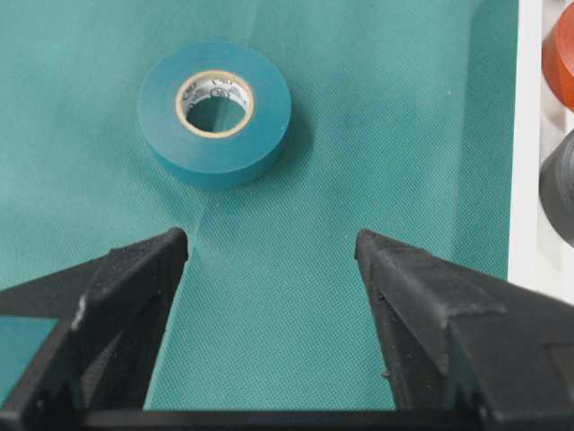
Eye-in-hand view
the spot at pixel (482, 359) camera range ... 8.2 cm
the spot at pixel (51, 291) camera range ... 10.0 cm
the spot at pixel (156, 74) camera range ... 27.9 cm
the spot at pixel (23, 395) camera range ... 7.7 cm
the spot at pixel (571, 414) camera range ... 7.9 cm
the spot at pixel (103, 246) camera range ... 26.6 cm
